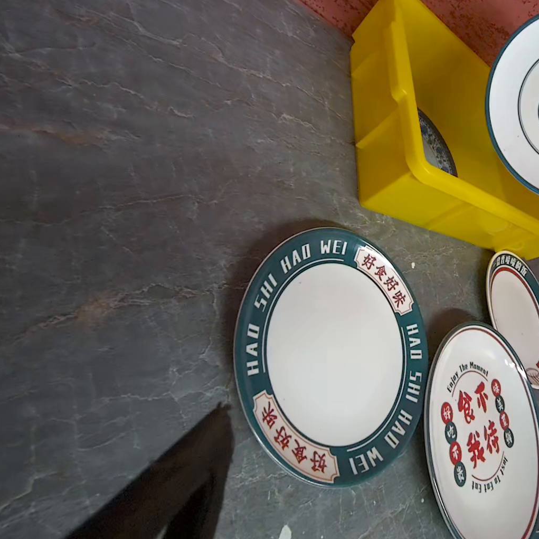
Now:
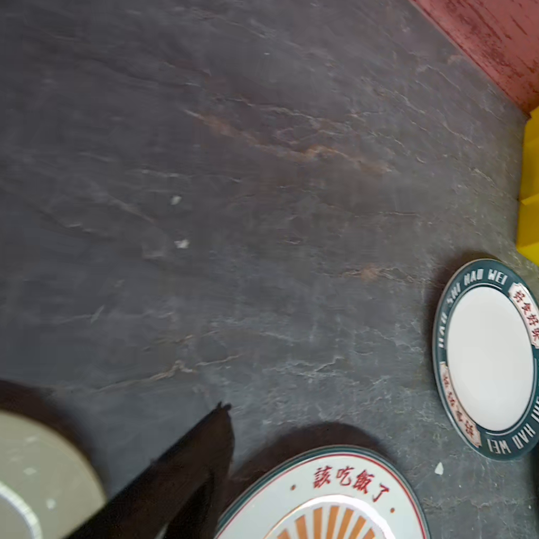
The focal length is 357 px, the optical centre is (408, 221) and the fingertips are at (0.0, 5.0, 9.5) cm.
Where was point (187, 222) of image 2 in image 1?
out of view
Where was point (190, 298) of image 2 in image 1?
out of view
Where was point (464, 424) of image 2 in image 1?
[309, 460]
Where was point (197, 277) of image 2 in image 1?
out of view
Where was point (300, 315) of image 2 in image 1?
out of view
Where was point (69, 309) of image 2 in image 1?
out of view
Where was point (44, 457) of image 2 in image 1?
out of view
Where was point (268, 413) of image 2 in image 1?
out of view
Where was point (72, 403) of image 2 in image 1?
out of view
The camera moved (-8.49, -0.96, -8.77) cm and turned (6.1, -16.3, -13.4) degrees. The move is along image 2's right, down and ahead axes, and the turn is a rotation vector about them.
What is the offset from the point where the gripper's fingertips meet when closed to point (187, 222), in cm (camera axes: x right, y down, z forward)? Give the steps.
Match in image 1: out of view, so can't triangulate
Depth: about 24.6 cm
Right of the camera = (x - centre x) * depth / focal length = (187 - 408) * 24.6 / 357 = -15.2 cm
Down from the camera = (y - centre y) * depth / focal length = (222 - 221) * 24.6 / 357 = 0.1 cm
From the fingertips = (right, down, depth) - fingertips = (-15.2, 0.1, 24.6) - (0.0, 5.0, 9.5) = (-15.2, -4.9, 15.1) cm
Would closing now pinch that exact spot? no
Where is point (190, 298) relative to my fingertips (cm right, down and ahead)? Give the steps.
Match in image 1: out of view, so can't triangulate
Depth: about 23.5 cm
Right of the camera: about -14.4 cm
Down from the camera: about 4.8 cm
From the fingertips = (right, down, depth) - fingertips = (-14.4, 4.8, 23.5) - (0.0, 5.0, 9.5) = (-14.4, -0.2, 14.0) cm
Would closing now pinch that exact spot? no
